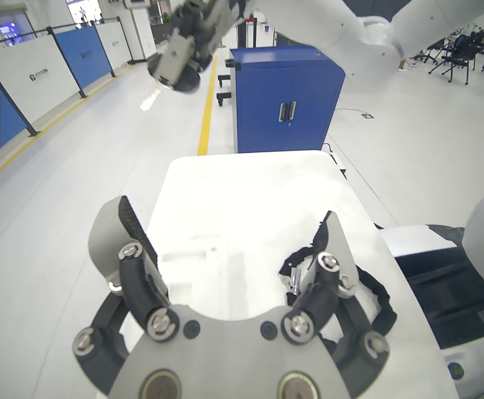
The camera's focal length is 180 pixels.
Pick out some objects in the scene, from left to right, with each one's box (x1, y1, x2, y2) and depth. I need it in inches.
- blue barrier panel: [56, 27, 110, 88], 126.8 in
- white barrier panel: [96, 21, 132, 70], 160.2 in
- white barrier panel: [132, 9, 156, 59], 170.4 in
- blue metal cabinet: [231, 46, 344, 153], 41.6 in
- black fabric strap: [279, 246, 397, 348], 11.7 in
- small metal cylinder: [290, 268, 301, 295], 13.6 in

